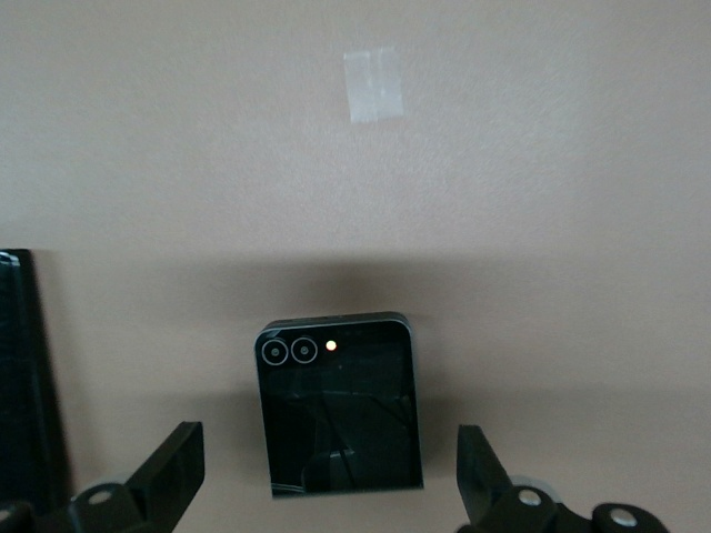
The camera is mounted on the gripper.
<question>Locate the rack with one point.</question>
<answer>No rack in this image</answer>
